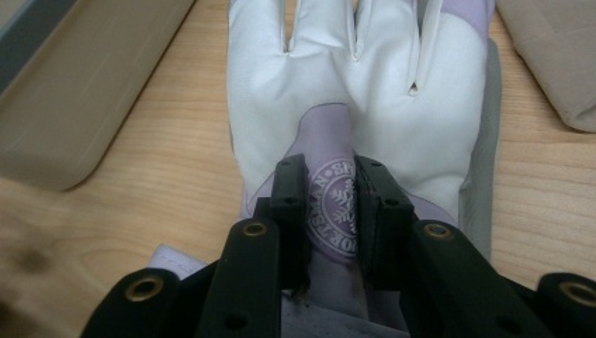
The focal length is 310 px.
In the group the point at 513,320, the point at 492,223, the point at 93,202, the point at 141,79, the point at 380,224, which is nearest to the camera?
the point at 513,320

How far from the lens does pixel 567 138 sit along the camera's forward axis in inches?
5.91

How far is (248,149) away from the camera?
0.472 feet

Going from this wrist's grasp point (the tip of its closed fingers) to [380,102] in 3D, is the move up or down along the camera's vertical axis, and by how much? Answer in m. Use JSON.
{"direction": "up", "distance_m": 0.038}

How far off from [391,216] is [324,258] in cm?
2.5

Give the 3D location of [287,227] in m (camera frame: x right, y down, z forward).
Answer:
(-0.002, 0.014, 0.076)

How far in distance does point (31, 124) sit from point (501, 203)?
0.825ft

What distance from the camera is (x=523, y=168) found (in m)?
0.149

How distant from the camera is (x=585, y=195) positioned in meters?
0.138

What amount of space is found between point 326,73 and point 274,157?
4.2cm

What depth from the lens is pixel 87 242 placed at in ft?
0.633

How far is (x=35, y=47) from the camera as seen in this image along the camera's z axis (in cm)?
16.3

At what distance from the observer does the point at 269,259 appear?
0.196 feet

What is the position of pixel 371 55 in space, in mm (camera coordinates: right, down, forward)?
(36, -55, 148)

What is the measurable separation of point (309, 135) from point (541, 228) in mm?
115

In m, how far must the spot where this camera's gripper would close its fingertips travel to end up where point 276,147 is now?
0.031

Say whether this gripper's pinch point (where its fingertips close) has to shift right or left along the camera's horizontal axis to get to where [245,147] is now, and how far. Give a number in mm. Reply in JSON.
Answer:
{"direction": "left", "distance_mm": 33}

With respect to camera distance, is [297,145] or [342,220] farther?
[297,145]

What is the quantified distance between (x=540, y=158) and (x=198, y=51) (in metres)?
0.241

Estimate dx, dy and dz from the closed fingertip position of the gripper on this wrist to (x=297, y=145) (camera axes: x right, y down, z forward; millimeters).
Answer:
(-9, -15, 5)

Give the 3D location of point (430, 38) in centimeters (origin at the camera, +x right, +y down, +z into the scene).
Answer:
(6.3, -6.1, 14.4)

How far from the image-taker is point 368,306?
84mm

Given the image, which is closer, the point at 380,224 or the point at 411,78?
the point at 380,224

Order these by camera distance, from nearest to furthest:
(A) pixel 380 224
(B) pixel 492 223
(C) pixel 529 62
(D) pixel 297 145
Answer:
1. (A) pixel 380 224
2. (D) pixel 297 145
3. (B) pixel 492 223
4. (C) pixel 529 62

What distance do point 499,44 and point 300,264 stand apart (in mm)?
188

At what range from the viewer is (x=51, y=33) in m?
0.169
